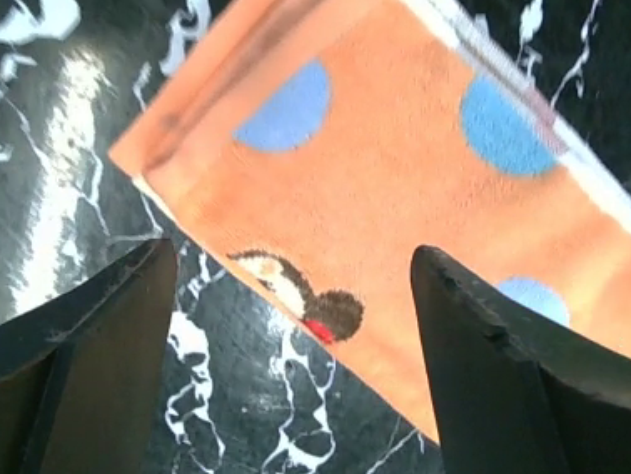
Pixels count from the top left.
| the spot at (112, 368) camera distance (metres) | 0.105 |
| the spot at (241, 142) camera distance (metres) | 0.226 |
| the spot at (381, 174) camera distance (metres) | 0.239 |
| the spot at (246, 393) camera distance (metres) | 0.280 |
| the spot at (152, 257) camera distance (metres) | 0.133 |
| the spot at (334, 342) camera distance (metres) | 0.253 |
